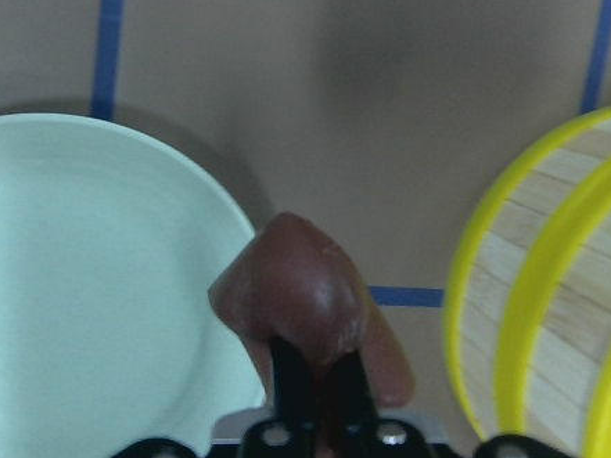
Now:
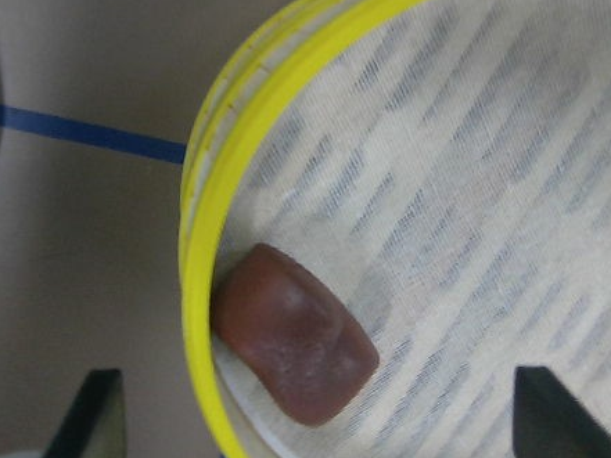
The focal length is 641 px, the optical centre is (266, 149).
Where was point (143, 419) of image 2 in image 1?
out of view
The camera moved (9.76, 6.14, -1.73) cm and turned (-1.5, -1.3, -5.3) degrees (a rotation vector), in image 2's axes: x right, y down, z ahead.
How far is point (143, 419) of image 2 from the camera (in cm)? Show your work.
Match in image 1: out of view, so can't triangulate
Estimated depth ≈ 36.6 cm
